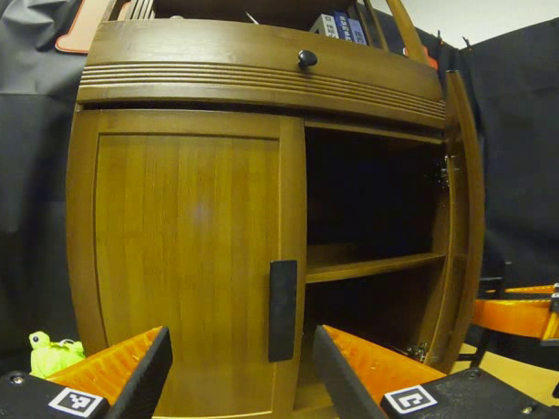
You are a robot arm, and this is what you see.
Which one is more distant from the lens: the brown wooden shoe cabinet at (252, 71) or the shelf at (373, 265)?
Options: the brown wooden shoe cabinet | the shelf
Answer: the shelf
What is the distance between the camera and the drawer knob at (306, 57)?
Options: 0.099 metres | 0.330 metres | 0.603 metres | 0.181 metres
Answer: 0.330 metres
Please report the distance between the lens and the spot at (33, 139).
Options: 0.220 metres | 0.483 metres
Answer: 0.483 metres
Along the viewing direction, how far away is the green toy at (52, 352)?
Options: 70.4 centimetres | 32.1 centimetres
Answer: 32.1 centimetres
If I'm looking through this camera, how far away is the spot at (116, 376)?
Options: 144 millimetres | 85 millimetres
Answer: 85 millimetres
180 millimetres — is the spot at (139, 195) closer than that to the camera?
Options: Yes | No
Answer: No
